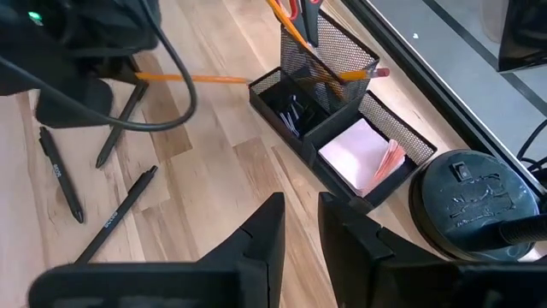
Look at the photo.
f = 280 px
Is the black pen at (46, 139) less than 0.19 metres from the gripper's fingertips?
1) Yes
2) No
2)
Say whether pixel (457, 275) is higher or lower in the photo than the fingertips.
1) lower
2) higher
1)
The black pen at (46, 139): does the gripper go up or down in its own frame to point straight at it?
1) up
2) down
2)
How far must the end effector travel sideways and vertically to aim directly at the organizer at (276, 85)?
0.015 metres left / 0.012 metres up
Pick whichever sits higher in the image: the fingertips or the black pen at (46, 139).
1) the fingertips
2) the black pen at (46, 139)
2)
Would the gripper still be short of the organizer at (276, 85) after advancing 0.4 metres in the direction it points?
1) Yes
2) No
2)
